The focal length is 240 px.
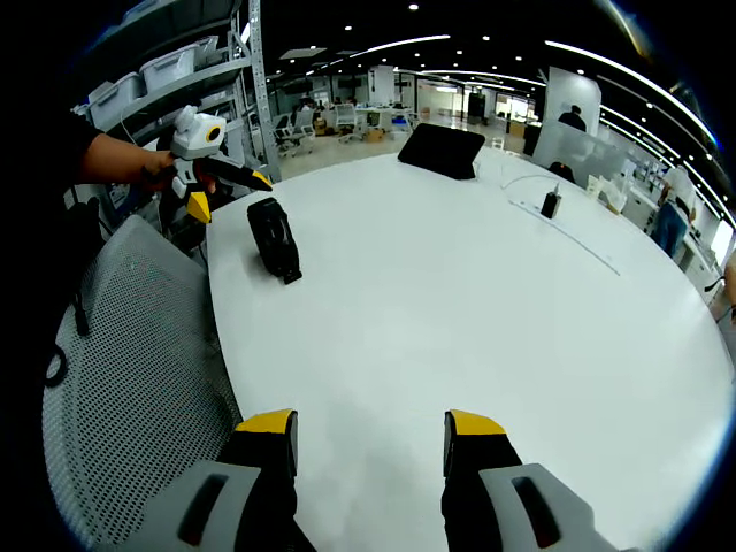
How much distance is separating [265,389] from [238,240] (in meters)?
0.27

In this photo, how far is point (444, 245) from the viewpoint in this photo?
0.32 m

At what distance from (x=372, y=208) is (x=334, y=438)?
13.55 inches

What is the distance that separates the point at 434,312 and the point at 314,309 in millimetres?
124

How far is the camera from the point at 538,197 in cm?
44.7

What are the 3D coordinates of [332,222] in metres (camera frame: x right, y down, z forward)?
(-0.059, -0.108, 0.369)

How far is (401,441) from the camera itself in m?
0.16

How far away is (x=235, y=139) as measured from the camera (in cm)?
91.7

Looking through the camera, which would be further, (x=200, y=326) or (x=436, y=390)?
(x=200, y=326)

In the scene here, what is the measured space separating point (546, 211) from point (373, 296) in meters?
0.40

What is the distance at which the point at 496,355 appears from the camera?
201 millimetres

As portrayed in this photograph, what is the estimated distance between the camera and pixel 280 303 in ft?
0.85

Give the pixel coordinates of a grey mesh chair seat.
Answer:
(128,381)

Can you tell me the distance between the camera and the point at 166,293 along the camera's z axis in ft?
0.73

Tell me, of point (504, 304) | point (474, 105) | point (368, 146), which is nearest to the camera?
point (504, 304)

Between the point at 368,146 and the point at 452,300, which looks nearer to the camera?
the point at 452,300

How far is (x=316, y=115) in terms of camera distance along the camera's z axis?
12.590ft

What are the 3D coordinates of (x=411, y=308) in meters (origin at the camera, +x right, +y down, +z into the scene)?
(0.041, 0.018, 0.245)
